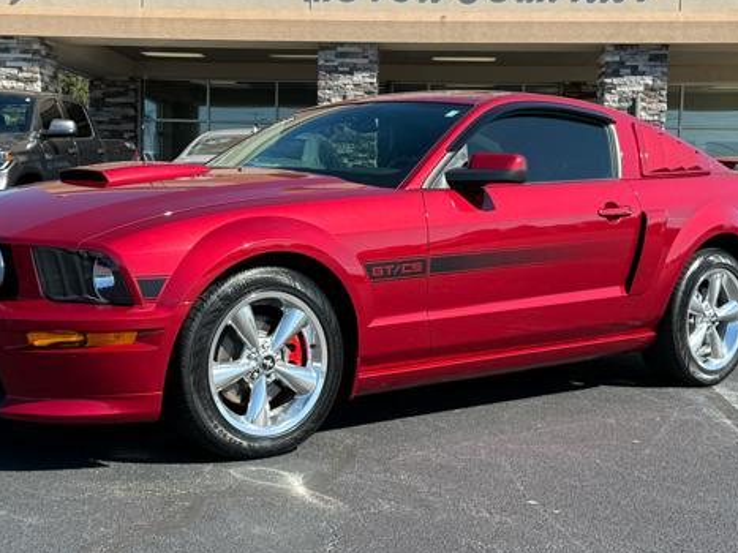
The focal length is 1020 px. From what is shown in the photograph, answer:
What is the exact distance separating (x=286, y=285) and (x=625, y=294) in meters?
1.98

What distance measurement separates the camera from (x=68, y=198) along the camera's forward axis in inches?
157

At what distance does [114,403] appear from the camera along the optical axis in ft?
11.9

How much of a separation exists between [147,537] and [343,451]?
45.4 inches

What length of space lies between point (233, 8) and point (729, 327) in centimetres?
1292

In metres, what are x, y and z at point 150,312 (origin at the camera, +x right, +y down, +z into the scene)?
(-0.77, 0.13, 3.59)

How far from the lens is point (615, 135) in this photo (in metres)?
5.33

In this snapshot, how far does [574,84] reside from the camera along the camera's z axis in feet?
69.9

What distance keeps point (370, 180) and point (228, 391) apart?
1.16 meters

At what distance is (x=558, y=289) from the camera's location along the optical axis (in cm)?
481

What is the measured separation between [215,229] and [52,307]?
65cm

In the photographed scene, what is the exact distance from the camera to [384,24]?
55.5 feet

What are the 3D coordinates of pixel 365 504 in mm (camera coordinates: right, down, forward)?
(-11, 793, 3544)

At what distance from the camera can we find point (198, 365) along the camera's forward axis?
3.75 m

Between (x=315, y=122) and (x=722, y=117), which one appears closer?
(x=315, y=122)

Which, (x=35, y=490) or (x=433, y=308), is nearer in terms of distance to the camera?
(x=35, y=490)

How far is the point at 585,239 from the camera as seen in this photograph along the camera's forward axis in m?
4.87

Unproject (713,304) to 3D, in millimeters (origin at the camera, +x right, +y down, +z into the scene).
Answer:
(1883, 151, 5629)

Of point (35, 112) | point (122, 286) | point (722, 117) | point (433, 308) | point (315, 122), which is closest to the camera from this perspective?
point (122, 286)

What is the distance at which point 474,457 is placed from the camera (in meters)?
4.14

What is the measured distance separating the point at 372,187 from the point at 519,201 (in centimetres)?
73

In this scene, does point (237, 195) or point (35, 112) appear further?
point (35, 112)

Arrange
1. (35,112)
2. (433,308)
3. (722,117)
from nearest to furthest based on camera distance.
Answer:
1. (433,308)
2. (35,112)
3. (722,117)
